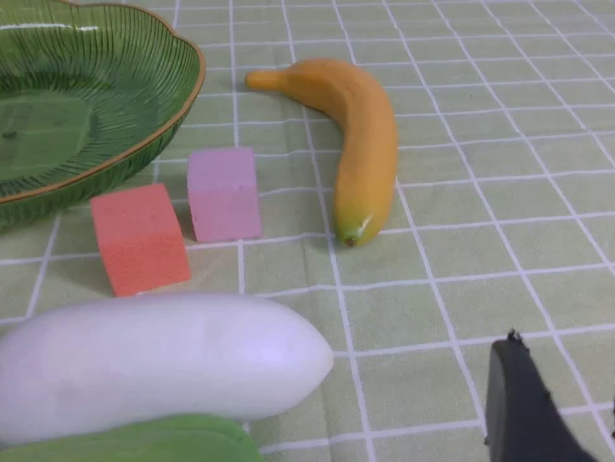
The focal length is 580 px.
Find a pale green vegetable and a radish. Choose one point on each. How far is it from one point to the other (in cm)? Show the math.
Pale green vegetable: pixel (137, 440), depth ≈ 19.6 cm
Radish: pixel (143, 366), depth ≈ 19.7 cm
Gap across the image ≈ 2.4 cm
Depth gap = 19.7 − 19.6 = 0.1 cm
Straight-line distance = √(gap across the image² + depth gap²) = √(2.4² + 0.1²) = 2.4 cm
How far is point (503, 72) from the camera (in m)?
0.459
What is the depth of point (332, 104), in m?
0.385
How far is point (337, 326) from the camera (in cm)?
27.0
